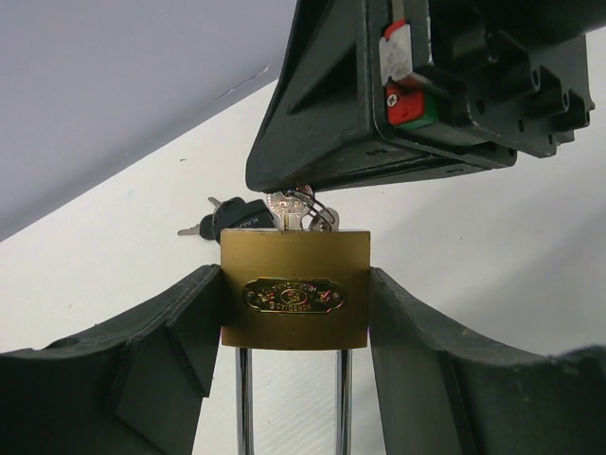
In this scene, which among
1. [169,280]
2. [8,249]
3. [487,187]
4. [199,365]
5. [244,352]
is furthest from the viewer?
[8,249]

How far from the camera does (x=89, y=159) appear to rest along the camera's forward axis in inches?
22.74

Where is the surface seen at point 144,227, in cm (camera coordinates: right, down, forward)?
(-19.5, -0.5, 44.3)

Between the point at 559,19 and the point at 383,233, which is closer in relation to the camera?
the point at 559,19

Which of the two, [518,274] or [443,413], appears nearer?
[443,413]

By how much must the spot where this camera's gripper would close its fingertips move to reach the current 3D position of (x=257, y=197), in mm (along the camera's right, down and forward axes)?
(-49, -52, 249)

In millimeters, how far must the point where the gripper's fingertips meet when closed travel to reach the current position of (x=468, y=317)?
147

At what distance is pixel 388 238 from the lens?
30.2 cm

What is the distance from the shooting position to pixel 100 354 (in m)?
0.061

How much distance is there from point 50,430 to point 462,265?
0.843 feet

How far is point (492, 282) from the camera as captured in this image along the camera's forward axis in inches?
9.75

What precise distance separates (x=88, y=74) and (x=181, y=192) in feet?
0.743

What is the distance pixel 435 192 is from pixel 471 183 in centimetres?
2.9

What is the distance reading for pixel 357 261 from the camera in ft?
0.457

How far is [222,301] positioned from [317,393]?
0.139 meters

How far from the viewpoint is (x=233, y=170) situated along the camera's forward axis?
1.467 feet

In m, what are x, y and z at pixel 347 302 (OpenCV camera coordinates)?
(0.015, 0.027, 0.139)

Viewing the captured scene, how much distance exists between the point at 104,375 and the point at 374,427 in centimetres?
19.9

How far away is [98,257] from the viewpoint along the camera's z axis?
0.441 metres

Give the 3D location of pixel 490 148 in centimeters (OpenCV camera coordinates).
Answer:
(4.9, -2.2, 9.8)

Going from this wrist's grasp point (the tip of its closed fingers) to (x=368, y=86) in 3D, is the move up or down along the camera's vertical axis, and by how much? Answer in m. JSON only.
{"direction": "up", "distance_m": 0.045}

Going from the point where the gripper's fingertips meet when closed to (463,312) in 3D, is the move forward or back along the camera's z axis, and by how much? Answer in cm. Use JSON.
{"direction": "forward", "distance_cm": 9.3}

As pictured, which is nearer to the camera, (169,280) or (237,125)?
(169,280)

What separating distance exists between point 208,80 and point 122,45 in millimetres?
123

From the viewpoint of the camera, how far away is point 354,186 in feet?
0.460

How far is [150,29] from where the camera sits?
1.634 ft

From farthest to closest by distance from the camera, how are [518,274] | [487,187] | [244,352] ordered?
[487,187] → [518,274] → [244,352]
